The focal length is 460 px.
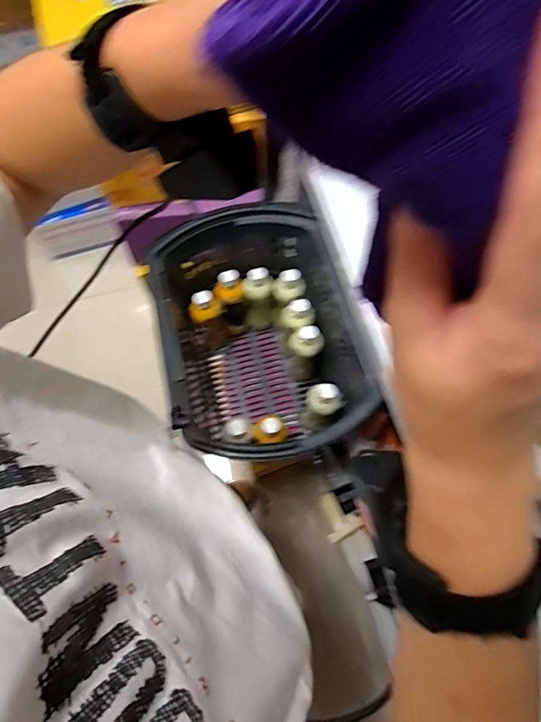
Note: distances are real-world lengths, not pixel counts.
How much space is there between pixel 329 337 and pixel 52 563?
75.6 cm

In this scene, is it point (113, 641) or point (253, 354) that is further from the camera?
point (253, 354)

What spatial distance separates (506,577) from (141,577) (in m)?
0.21

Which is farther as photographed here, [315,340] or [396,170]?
[315,340]

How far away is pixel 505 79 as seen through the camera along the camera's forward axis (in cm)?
8.7

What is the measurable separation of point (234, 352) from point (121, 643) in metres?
0.96

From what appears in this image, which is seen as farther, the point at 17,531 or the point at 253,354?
the point at 253,354

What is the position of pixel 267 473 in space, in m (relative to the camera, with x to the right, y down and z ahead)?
(-0.012, 0.340, 1.420)

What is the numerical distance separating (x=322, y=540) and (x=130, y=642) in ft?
4.82

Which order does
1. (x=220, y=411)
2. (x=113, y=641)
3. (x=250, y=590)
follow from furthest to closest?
(x=220, y=411)
(x=250, y=590)
(x=113, y=641)

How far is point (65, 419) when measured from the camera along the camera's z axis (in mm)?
333

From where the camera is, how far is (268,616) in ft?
1.24

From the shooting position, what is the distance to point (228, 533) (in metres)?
0.42

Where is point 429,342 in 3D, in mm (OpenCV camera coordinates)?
(53, -7, 154)

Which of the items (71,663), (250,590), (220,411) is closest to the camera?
(71,663)

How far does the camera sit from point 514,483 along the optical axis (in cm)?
18.9

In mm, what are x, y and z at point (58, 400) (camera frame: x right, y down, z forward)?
(-156, 28, 334)

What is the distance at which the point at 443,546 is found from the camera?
0.666 ft

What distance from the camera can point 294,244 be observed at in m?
1.01

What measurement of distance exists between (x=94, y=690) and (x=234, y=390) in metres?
0.94

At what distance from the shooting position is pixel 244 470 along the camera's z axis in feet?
4.85

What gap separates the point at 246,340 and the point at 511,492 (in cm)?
102.0

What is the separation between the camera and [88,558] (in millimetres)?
255
